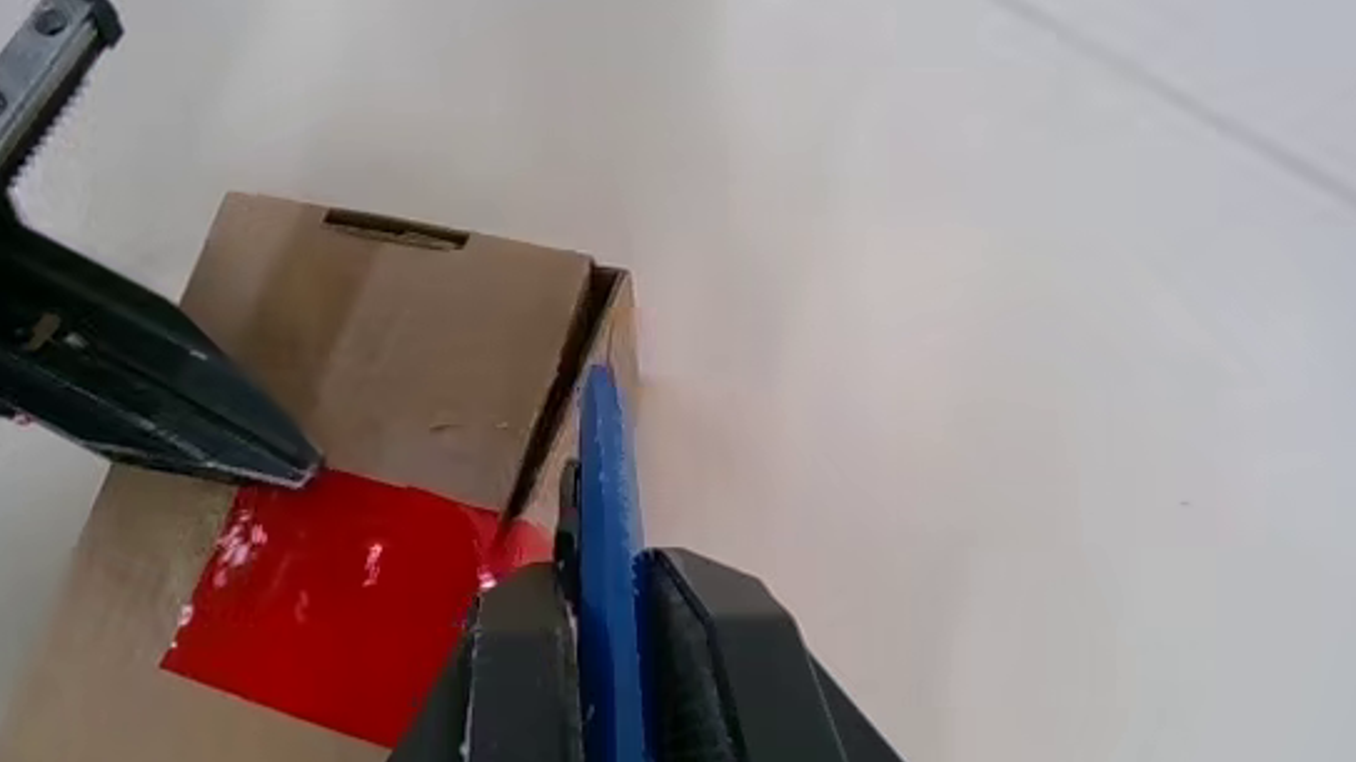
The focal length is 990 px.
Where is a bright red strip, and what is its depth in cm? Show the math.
Location: (335, 593)
Endpoints: (315, 723), (398, 488)
Size in the image = sqrt((398 - 315)**2 + (723 - 488)**2) = 249 px
True size ~ 4.3 cm
Depth = focal length * true size / size in the image = 990 * 4.3 / 249 = 17.1 cm
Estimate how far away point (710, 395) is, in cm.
24.8
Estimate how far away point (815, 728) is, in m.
0.066
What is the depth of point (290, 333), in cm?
19.1
